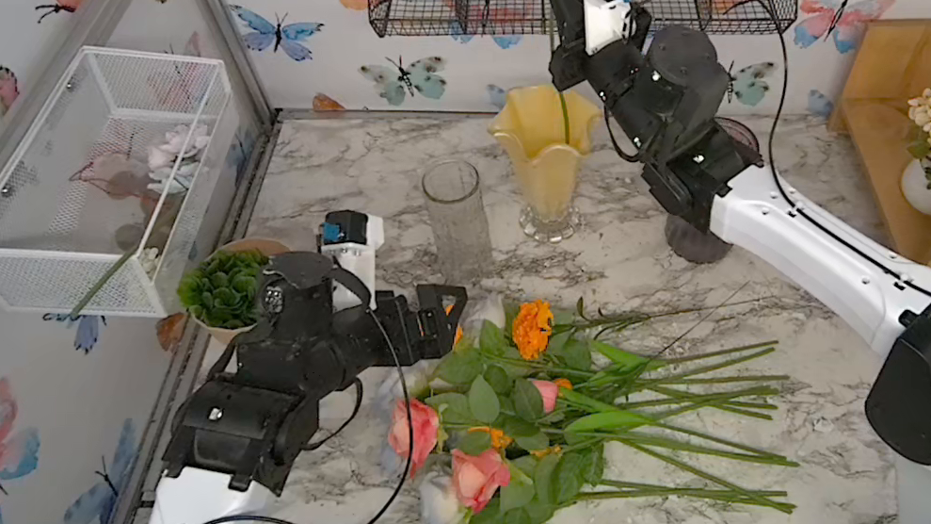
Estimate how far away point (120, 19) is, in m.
0.831
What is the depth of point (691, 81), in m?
0.569
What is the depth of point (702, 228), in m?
0.628
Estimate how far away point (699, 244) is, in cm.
100.1
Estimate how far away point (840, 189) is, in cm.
113.1
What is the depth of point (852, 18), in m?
1.120
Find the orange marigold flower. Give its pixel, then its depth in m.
(533, 322), 0.880 m
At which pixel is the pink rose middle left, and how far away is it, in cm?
(417, 427), 76.8 cm
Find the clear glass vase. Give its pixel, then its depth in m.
(452, 187), 0.955 m
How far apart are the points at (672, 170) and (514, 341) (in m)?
0.388
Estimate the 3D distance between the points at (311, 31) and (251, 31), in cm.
9.4
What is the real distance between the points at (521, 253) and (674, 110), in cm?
51.4
